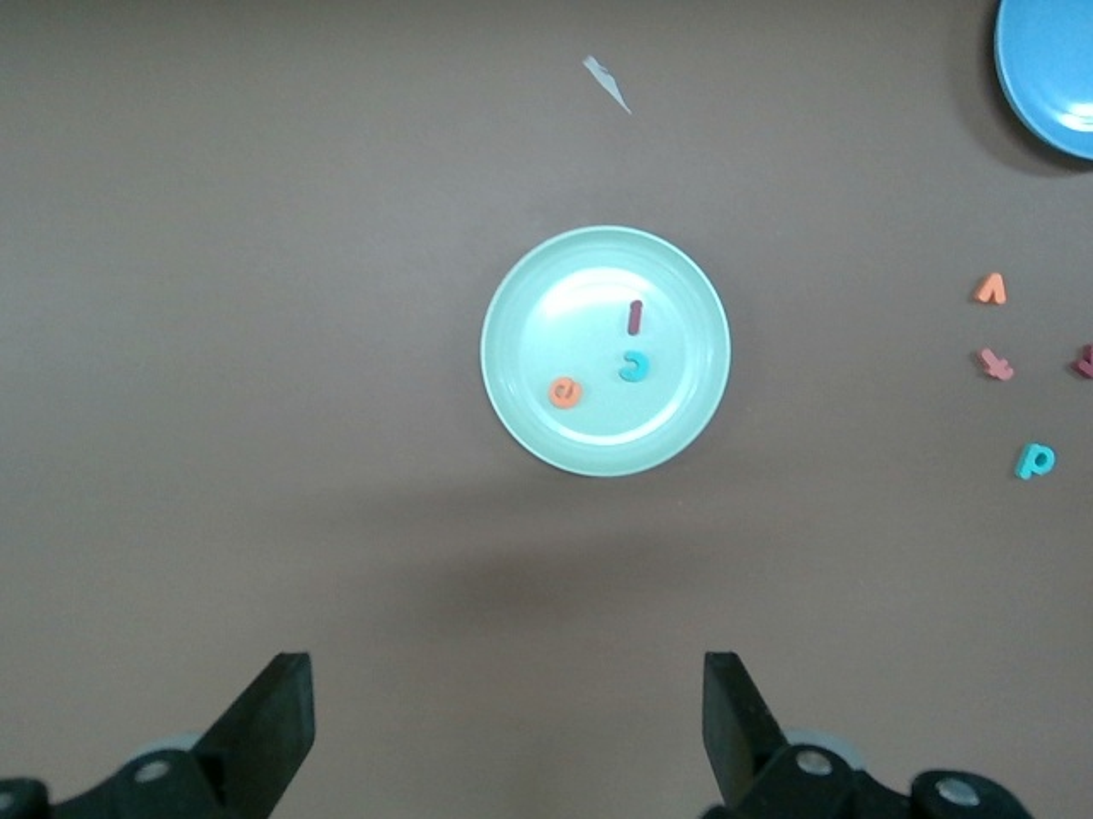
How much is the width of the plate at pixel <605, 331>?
about 19.7cm

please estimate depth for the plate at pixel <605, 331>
about 54.0cm

